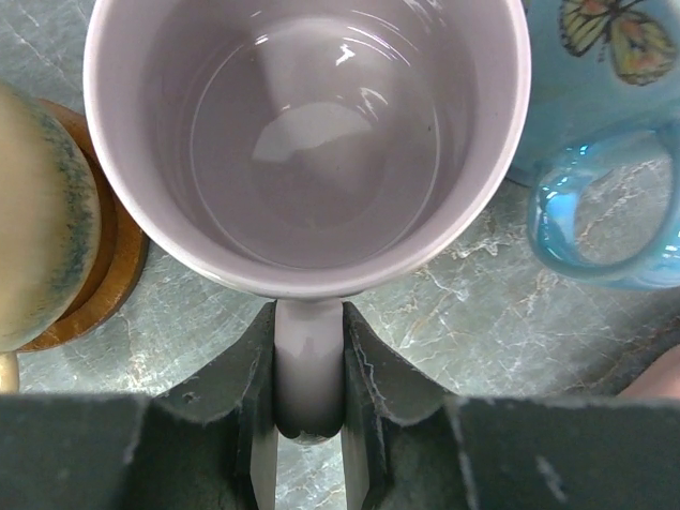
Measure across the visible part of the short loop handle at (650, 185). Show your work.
Actual size ≈ 4.4 cm
Opposite edges: (650, 123), (650, 288)
Size in the image = 288 − 123 = 165 px
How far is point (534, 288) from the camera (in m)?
0.21
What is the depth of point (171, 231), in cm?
9.6
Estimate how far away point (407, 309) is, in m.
0.21
